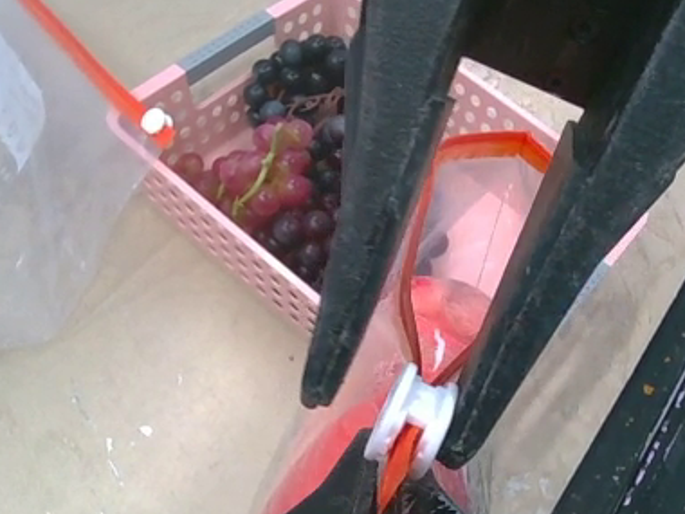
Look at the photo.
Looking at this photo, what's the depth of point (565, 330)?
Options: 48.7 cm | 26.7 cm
48.7 cm
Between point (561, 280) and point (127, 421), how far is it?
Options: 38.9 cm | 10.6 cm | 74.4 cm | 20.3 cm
38.9 cm
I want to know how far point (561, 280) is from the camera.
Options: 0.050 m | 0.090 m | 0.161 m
0.090 m
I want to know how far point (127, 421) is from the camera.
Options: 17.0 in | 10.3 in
17.0 in
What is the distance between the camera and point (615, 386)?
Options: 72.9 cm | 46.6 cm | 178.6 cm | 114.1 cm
46.6 cm
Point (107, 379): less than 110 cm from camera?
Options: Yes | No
Yes
